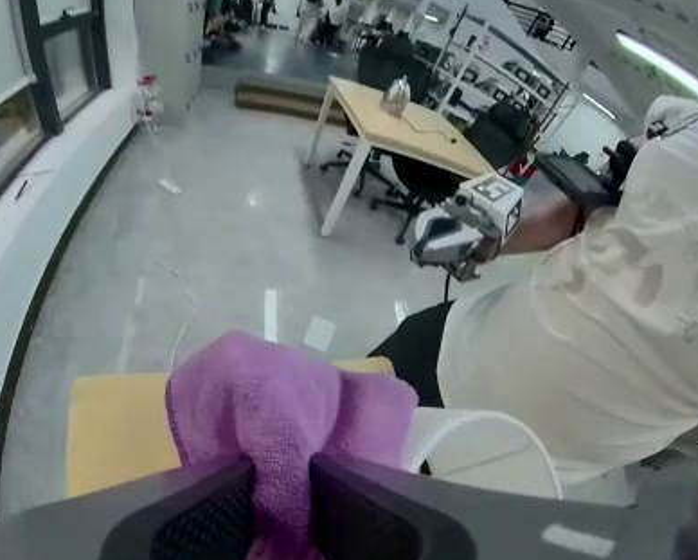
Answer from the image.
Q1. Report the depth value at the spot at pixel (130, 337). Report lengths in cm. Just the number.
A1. 94.8

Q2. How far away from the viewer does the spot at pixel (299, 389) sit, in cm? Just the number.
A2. 10.1

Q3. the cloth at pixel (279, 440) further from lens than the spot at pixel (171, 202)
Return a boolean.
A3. False

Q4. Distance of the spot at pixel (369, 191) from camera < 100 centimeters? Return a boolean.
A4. False

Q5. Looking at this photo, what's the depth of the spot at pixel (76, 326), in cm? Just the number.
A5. 84.4

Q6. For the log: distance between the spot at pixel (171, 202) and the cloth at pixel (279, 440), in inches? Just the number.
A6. 74.5

